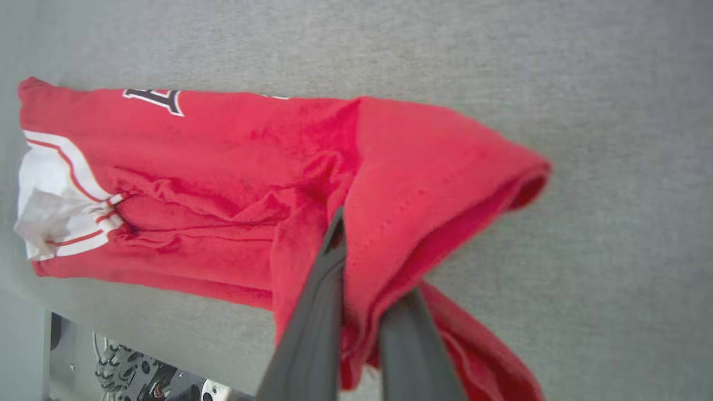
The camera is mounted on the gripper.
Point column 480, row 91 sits 13.8 centimetres from the camera.
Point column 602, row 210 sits 12.2 centimetres from the camera.
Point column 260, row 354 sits 18.7 centimetres from the camera.
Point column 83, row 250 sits 21.9 centimetres from the camera.
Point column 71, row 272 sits 23.6 centimetres from the camera.
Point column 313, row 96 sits 16.5 centimetres from the camera.
